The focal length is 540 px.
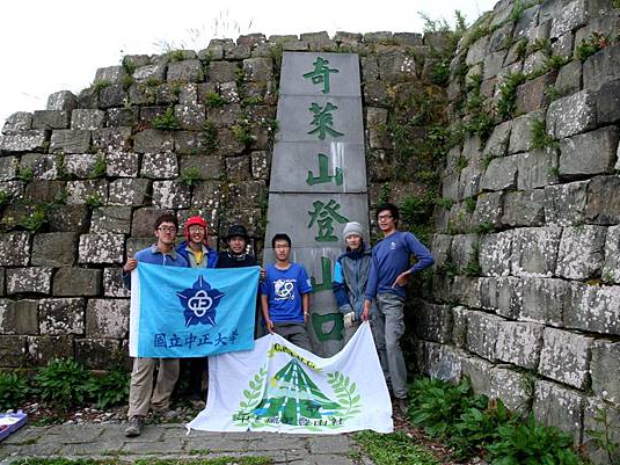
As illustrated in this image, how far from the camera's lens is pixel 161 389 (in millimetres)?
5610

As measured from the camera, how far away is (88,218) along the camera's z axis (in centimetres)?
656

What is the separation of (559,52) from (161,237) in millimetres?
4078

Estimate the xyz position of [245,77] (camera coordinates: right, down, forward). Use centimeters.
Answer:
(-86, -205, 712)

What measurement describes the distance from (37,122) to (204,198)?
250 centimetres

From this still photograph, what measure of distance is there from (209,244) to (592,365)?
13.9 ft

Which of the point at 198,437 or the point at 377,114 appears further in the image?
the point at 377,114

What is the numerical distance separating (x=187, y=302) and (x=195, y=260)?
52 cm

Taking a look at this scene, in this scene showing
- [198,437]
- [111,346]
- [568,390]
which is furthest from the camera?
[111,346]

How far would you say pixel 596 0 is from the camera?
14.8 feet

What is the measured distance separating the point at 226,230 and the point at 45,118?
2865mm

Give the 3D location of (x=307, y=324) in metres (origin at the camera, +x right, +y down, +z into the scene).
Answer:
(-0.03, 1.05, 6.20)

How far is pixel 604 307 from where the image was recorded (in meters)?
3.52

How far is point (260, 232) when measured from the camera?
6.51 meters

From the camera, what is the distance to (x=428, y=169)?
6.84 m

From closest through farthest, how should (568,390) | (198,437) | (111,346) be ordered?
(568,390)
(198,437)
(111,346)

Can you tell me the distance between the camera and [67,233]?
21.3 ft

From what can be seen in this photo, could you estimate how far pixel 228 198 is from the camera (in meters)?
6.61

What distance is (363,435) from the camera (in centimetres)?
475

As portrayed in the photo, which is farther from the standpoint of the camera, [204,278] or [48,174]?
[48,174]

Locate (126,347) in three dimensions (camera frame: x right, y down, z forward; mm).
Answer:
(-2120, 1328, 6219)

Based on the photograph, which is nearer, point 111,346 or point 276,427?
point 276,427

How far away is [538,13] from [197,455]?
200 inches
